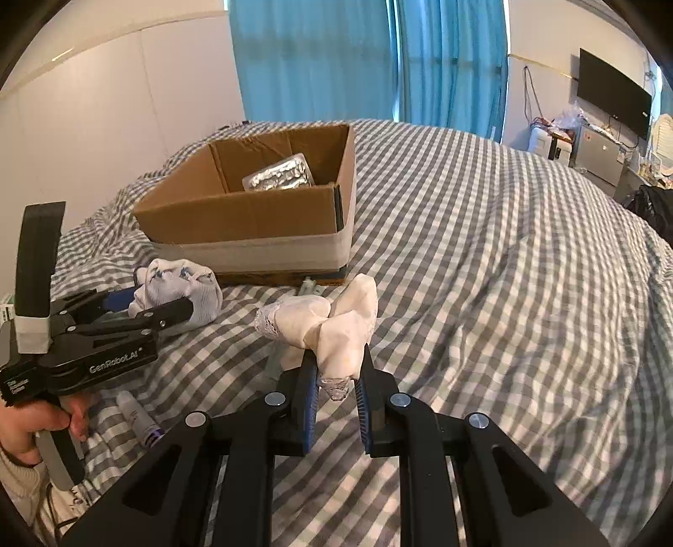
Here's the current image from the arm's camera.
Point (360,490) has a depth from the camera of 0.121 meters.
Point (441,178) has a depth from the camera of 0.362 meters.
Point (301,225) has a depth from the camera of 0.201 meters.
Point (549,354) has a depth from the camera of 0.149 meters.
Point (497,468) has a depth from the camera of 0.044 meters.
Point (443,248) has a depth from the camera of 0.265 meters.
